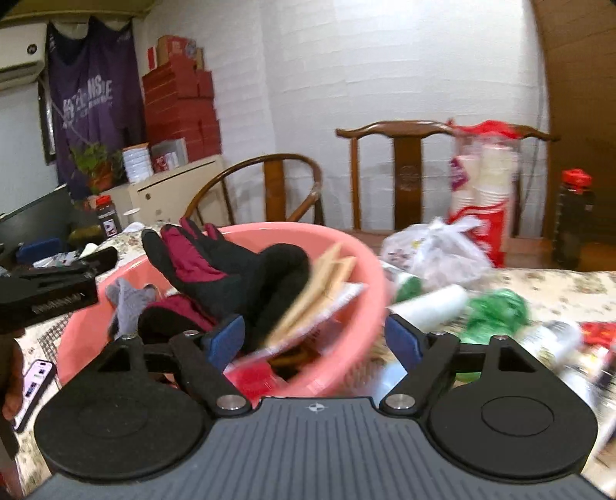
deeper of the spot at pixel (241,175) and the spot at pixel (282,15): spot at pixel (241,175)
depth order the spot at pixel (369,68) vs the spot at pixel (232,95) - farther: spot at pixel (232,95)
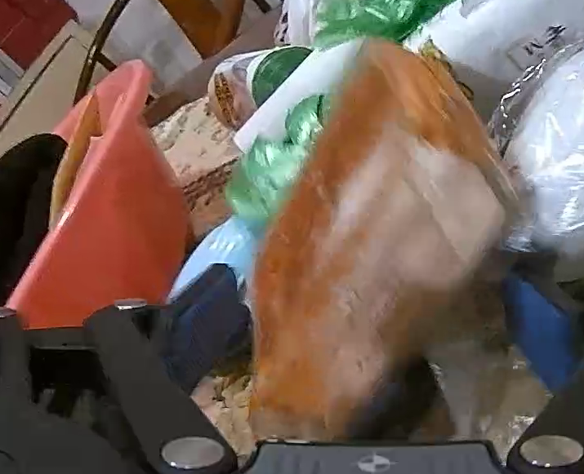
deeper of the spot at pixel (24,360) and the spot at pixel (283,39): spot at pixel (283,39)
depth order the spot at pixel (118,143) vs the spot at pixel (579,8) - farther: spot at pixel (118,143)
